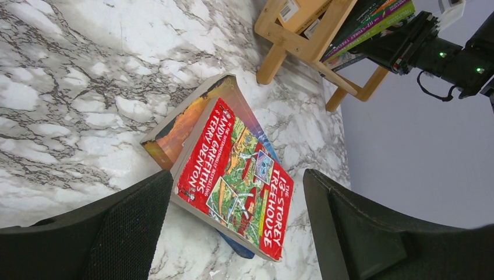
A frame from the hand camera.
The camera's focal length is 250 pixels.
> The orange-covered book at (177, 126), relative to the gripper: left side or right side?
Left.
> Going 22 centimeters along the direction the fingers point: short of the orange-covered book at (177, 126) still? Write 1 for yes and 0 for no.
0
